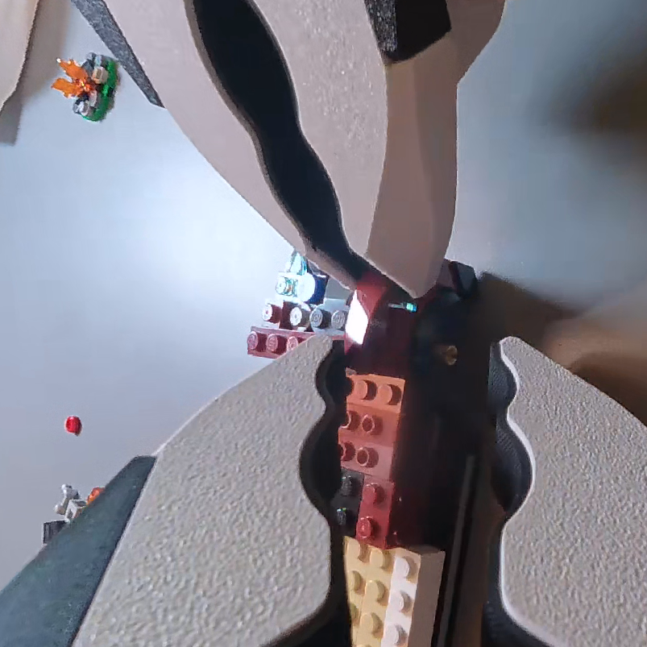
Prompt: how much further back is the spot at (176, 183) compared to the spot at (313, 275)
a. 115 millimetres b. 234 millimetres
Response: a

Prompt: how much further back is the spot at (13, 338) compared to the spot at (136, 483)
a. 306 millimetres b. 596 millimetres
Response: a

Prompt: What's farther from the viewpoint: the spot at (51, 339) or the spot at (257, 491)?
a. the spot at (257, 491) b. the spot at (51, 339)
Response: b

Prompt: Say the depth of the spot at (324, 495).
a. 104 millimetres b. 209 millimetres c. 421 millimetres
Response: a

